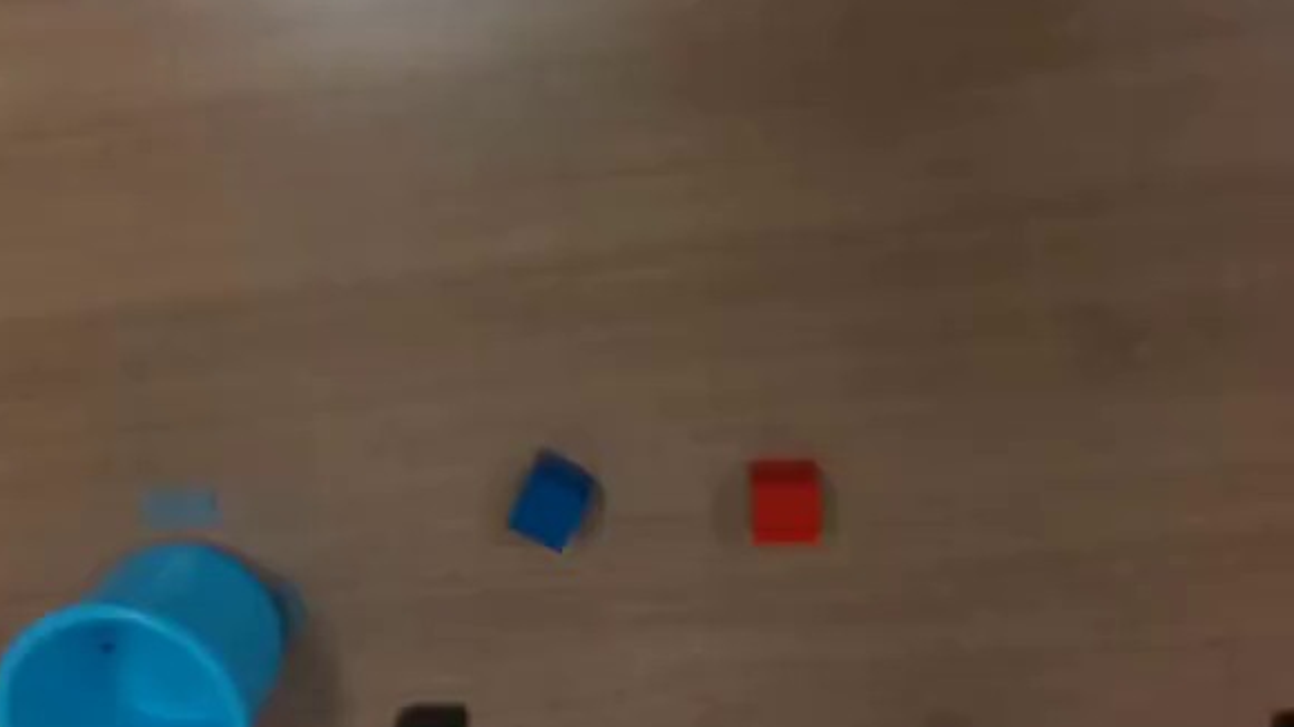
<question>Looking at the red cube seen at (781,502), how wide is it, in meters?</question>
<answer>0.028m</answer>
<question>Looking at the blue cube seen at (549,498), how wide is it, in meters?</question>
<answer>0.030m</answer>
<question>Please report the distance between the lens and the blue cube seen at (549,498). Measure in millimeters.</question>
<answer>532mm</answer>
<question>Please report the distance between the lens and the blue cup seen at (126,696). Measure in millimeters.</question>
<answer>581mm</answer>
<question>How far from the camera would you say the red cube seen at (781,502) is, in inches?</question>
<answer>20.7in</answer>
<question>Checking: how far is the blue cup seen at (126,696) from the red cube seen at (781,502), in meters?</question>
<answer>0.289m</answer>
